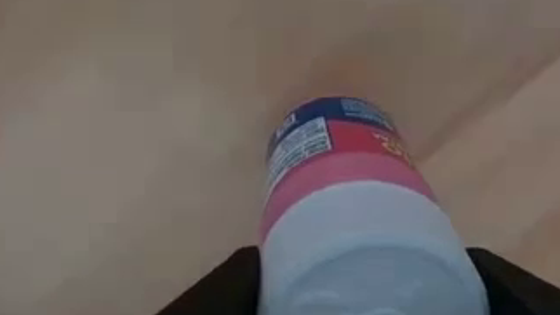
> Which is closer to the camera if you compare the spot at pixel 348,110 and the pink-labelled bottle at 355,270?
the pink-labelled bottle at 355,270
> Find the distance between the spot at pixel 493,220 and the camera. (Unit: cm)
19.3 centimetres
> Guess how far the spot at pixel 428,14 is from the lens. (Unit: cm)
16.5 centimetres
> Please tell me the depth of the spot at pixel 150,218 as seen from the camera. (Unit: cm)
18.8 centimetres
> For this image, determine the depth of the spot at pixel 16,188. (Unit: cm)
18.2 centimetres
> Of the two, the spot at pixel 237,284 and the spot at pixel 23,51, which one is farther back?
the spot at pixel 23,51
